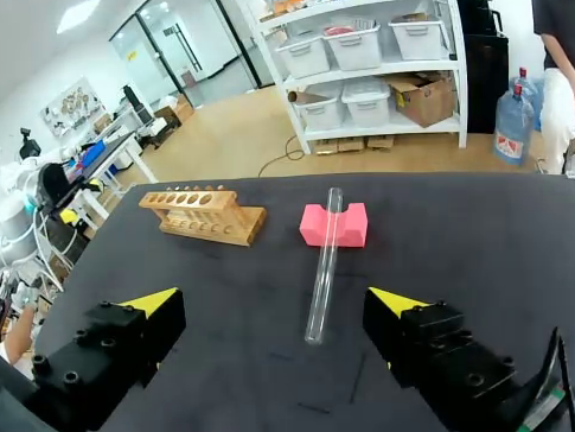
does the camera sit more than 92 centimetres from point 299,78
yes
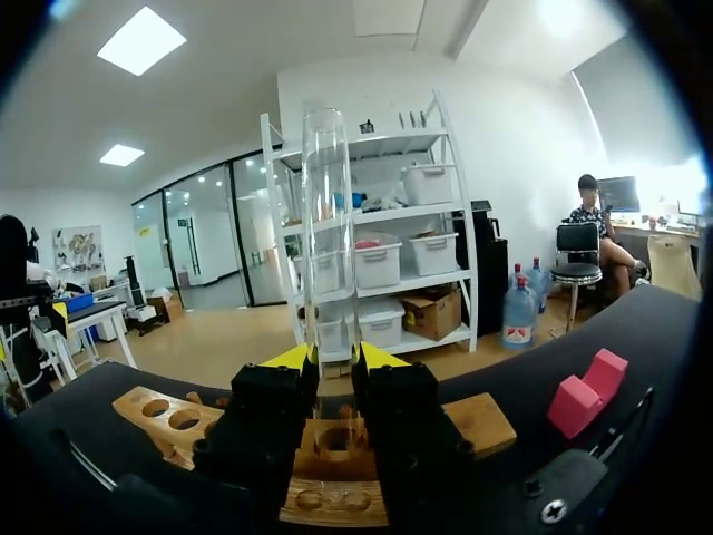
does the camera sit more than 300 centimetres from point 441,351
no
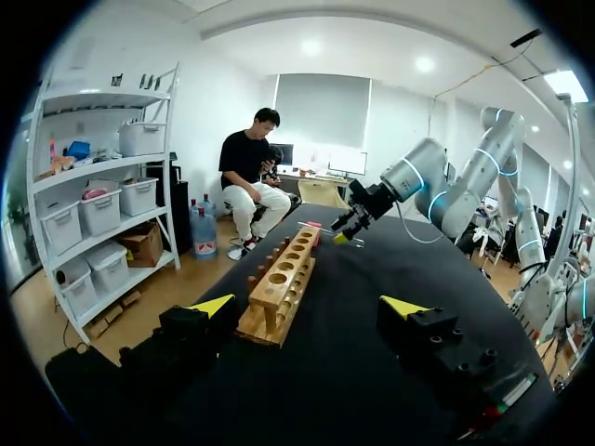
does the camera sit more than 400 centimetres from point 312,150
no
